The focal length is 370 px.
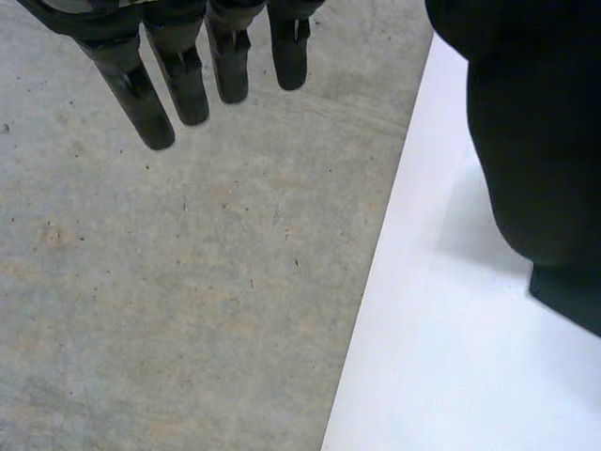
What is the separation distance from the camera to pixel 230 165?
476mm

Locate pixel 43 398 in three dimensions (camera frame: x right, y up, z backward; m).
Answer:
(-0.336, -0.222, -0.476)

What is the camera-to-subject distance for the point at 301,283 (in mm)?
498

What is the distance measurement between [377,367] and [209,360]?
228 millimetres

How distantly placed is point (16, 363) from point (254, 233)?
1.140ft

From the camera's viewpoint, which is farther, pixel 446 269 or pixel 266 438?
pixel 266 438

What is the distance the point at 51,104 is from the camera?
449 mm

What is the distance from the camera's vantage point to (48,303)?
1.533 ft

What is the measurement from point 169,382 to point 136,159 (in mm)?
298

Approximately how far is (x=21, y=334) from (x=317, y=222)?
408 millimetres

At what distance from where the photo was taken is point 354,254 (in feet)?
1.644

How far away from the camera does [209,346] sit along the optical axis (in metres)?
0.492

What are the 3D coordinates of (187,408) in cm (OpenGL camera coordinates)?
(-15.5, -24.4, -49.6)

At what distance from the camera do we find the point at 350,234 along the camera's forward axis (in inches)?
19.63

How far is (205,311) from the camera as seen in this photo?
0.488 meters

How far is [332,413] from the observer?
1.652 ft

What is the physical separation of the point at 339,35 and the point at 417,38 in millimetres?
105

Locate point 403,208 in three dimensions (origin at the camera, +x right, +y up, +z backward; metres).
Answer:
(0.121, 0.024, -0.440)

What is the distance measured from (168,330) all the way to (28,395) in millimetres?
196

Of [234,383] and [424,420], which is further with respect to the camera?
[234,383]
